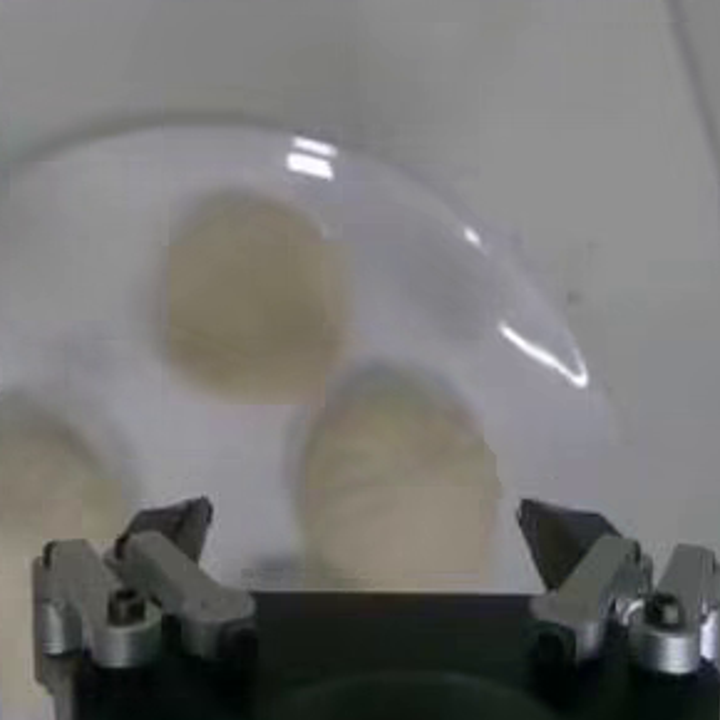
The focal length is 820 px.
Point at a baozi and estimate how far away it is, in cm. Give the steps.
Location: (396, 472)
Edge pixels: (296, 479), (500, 479)
Apparent span = 500 - 296 = 204 px
Physical span ≈ 8.7 cm
Distance = focal length * physical span / apparent span = 820 * 8.7 / 204 = 35.0 cm
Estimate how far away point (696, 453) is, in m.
0.37
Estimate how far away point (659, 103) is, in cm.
41.5
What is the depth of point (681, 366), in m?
0.38
